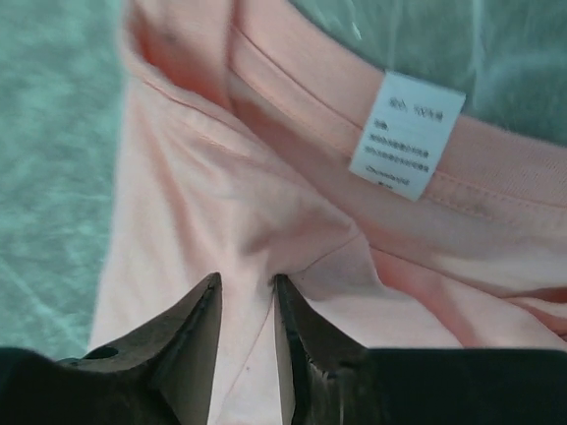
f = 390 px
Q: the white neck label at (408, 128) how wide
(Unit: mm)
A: 25 millimeters
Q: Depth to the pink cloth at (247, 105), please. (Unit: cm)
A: 13.7 centimeters
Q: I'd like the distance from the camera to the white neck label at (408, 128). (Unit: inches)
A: 4.7 inches
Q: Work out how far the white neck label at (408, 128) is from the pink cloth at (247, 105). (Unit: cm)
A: 5.5 centimeters
